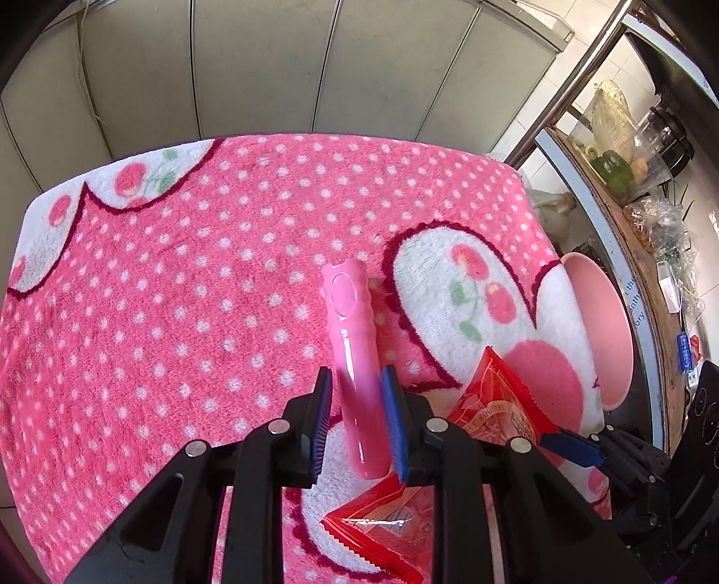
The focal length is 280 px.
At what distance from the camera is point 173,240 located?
0.465 ft

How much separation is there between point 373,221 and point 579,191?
446 millimetres

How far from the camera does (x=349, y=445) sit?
0.386 ft

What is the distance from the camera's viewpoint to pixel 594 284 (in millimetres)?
323

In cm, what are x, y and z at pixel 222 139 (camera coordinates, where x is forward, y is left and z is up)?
(16.5, 10.3, 12.6)

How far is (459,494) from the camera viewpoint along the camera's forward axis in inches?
1.97

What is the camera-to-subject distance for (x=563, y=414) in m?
0.161

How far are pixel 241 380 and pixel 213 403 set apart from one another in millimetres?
20

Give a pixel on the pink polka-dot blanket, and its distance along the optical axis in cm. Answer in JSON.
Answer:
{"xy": [179, 315], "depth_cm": 12.9}

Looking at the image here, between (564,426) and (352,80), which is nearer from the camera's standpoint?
(564,426)

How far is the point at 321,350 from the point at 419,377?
0.057m

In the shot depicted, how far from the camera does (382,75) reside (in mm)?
643

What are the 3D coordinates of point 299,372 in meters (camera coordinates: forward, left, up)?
(0.136, 0.030, -0.034)

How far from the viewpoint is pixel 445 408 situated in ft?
0.481

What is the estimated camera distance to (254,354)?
133 mm

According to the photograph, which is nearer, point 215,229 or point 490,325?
point 215,229

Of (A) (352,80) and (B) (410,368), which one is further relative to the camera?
(A) (352,80)

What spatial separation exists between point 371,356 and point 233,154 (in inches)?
6.69
